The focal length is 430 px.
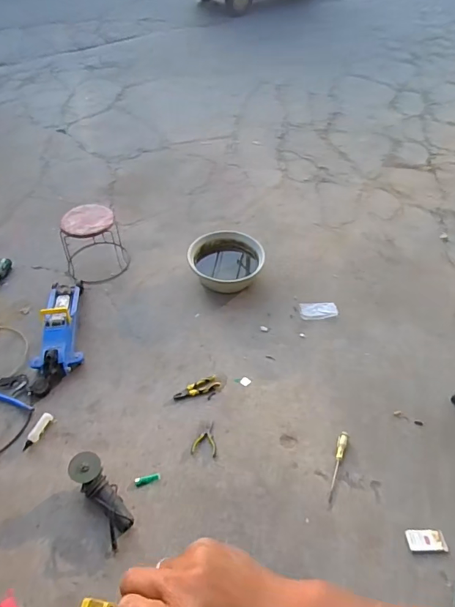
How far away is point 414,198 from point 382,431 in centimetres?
157.0

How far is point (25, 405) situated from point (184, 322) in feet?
2.314

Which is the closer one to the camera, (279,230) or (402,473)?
(402,473)

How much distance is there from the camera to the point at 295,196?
2.576 meters

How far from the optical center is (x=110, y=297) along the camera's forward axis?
6.656ft

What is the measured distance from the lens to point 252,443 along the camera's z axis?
154.4 cm

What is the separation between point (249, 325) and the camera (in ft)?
6.244

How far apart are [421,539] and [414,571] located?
0.300 ft

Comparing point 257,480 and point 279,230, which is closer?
point 257,480

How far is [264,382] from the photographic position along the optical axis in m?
1.726

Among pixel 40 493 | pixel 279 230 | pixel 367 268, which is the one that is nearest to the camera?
pixel 40 493

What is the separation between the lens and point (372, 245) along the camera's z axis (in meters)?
2.262

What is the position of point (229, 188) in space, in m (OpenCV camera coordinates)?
(0.013, -0.691, 2.575)

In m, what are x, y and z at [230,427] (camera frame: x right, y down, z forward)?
(0.010, 0.457, 1.586)

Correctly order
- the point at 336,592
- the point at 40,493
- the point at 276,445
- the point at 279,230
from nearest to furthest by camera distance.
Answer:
the point at 336,592 < the point at 40,493 < the point at 276,445 < the point at 279,230

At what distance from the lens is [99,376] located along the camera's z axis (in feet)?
5.610

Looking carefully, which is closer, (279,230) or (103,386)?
(103,386)

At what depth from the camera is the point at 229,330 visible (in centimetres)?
187.1

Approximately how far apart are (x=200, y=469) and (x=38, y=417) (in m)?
0.635

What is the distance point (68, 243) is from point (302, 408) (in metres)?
1.346

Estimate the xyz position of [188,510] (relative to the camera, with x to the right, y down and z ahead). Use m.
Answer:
(-0.127, 0.663, 1.381)

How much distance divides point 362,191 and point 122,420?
1938 millimetres

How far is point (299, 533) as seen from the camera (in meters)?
1.340
